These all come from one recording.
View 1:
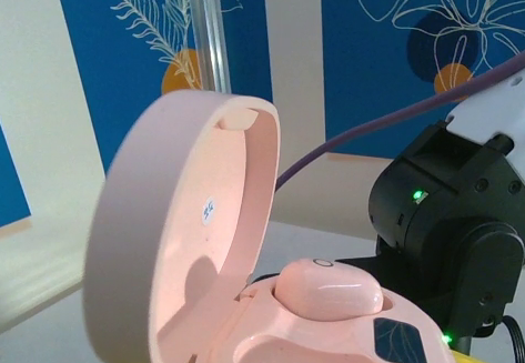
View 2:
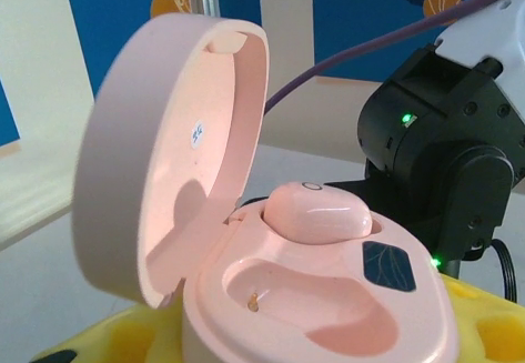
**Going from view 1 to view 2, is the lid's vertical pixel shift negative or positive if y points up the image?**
Positive.

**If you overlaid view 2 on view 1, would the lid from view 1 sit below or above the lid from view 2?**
Below.

